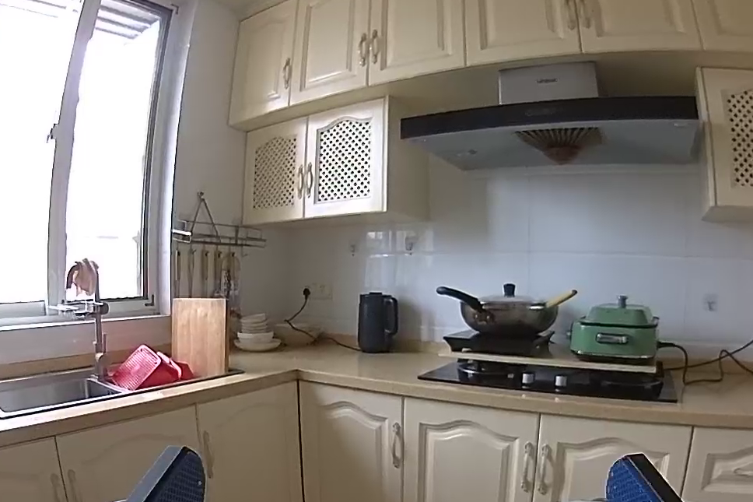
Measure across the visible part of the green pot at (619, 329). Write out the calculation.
Actual size ≈ 15.8 cm
Edge pixels: (612, 359), (616, 303)
Size in pixels = sqrt((616 - 612)^2 + (359 - 303)^2) = 56 px
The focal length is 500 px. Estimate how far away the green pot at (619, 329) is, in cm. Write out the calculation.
Depth = focal length * actual size / size in pixels = 500 * 15.8 / 56 = 141.1 cm
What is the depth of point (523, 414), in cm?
133.1
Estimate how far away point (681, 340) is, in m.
1.589
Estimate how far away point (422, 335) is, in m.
2.091
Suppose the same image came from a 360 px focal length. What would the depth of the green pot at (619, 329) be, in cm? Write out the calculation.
Depth = focal length * actual size / size in pixels = 360 * 15.8 / 56 = 101.6 cm
